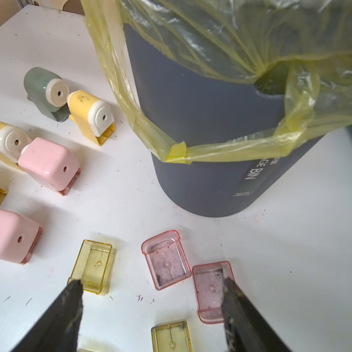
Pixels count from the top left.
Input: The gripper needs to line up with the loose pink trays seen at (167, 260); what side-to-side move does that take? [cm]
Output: right 2.0 centimetres
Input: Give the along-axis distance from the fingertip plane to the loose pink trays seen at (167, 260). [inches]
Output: 6.2 inches
